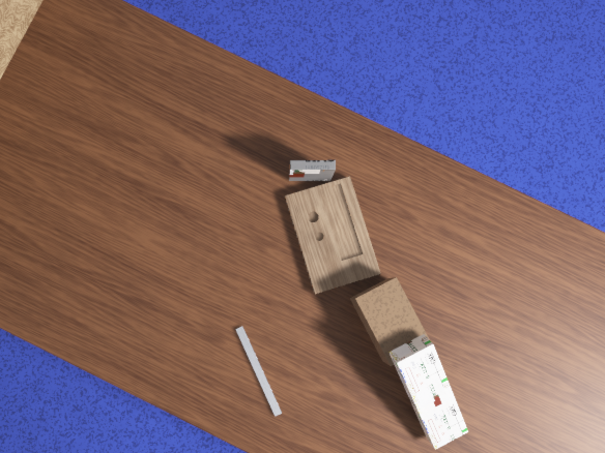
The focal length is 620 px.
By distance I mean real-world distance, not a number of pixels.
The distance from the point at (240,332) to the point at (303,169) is 25.3 cm.
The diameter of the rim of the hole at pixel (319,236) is 1.3 cm.
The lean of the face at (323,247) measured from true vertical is 90 degrees.
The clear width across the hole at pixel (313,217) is 1.6 cm.
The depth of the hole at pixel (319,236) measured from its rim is 0.5 cm.
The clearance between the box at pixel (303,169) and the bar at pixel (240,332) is 22.5 cm.
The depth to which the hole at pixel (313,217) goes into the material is 0.6 cm.
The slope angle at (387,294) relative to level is 0 degrees.
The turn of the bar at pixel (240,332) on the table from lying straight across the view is 65 degrees.
